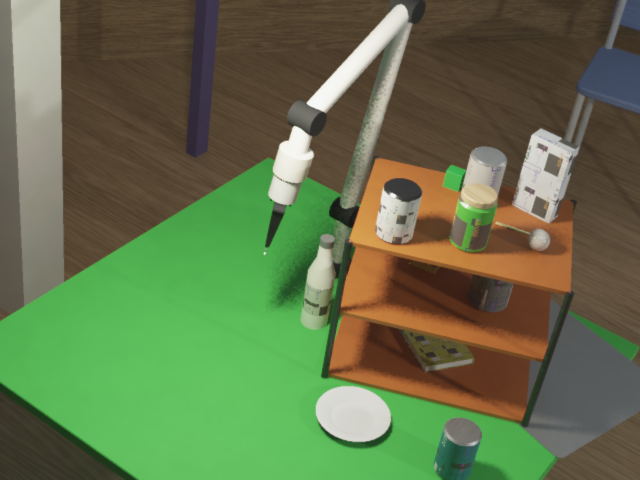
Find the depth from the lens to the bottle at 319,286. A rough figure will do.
2.3 m
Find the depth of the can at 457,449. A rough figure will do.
2.0 m
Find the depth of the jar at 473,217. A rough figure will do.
2.0 m
